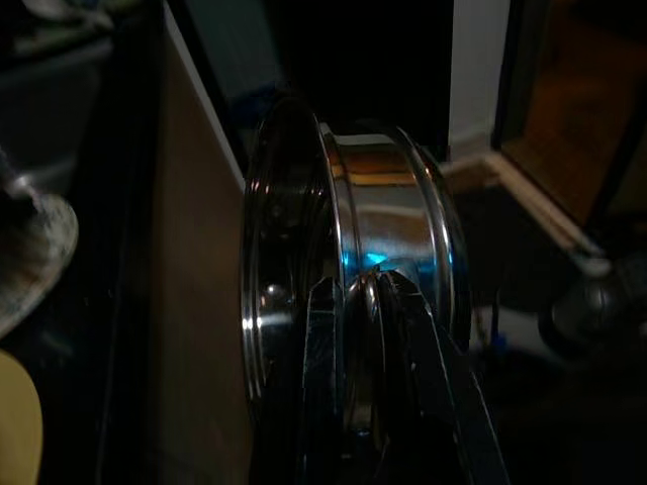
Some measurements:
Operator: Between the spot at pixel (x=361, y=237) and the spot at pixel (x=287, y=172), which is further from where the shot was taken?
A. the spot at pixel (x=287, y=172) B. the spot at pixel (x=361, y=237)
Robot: A.
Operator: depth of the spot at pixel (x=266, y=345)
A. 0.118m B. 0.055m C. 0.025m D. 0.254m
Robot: D.
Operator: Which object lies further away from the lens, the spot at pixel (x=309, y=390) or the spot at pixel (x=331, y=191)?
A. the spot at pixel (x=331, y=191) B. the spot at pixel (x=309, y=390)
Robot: A.
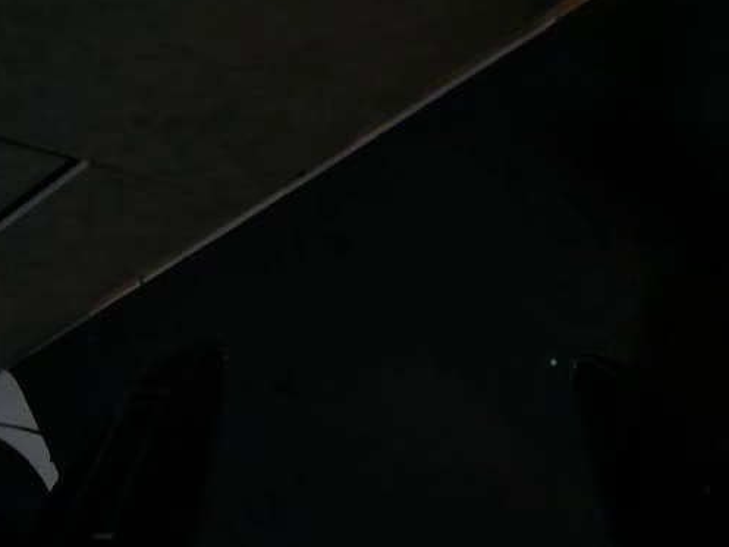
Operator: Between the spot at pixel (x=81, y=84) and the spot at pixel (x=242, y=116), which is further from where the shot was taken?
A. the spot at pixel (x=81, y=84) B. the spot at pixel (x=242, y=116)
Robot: B.
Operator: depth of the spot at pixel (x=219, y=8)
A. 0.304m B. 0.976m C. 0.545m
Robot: A.
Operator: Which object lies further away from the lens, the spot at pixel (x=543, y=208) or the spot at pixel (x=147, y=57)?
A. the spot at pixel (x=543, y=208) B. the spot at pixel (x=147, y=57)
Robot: A.
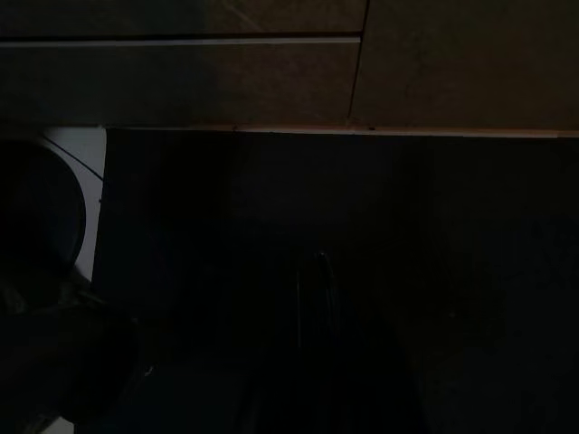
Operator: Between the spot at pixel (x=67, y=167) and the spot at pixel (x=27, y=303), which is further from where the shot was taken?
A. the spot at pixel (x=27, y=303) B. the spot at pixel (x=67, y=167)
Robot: B.
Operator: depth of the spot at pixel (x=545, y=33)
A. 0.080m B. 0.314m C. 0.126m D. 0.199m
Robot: B.
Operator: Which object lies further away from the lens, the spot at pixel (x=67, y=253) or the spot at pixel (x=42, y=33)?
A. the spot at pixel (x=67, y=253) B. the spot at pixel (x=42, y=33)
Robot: A.
